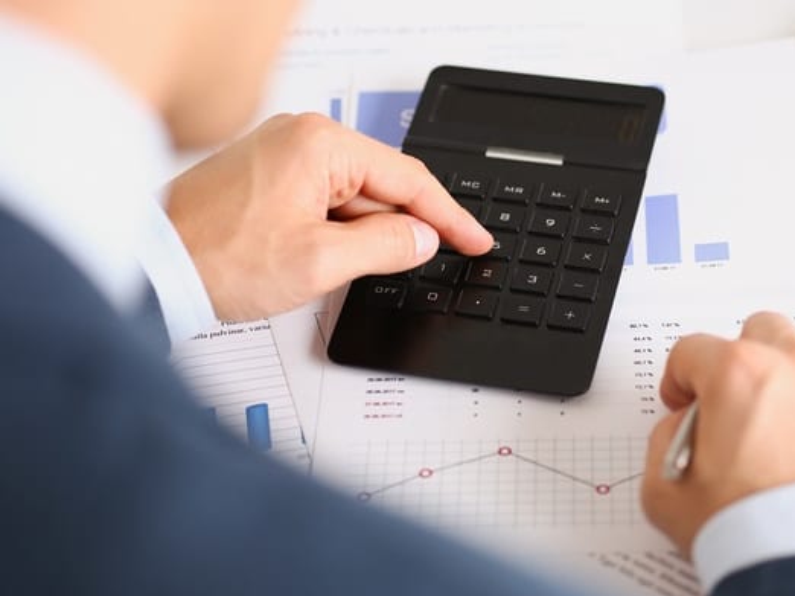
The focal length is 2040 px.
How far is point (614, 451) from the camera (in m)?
0.777
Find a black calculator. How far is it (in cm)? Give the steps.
Position in the image: (533, 223)
Edges: (442, 378), (591, 83)
Size in the image = √((591 − 442)² + (378 − 83)²) = 330 px
True size ≈ 13.6 cm
Depth = focal length × true size / size in the image = 2040 × 13.6 / 330 = 84.1 cm
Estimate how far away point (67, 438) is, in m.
0.537
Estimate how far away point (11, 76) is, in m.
0.555
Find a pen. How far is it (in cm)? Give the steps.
Position in the image: (680, 447)
Edges: (669, 479), (695, 401)
Size in the image = √((695 − 669)² + (479 − 401)²) = 82 px
True size ≈ 2.9 cm
Depth = focal length × true size / size in the image = 2040 × 2.9 / 82 = 72.1 cm
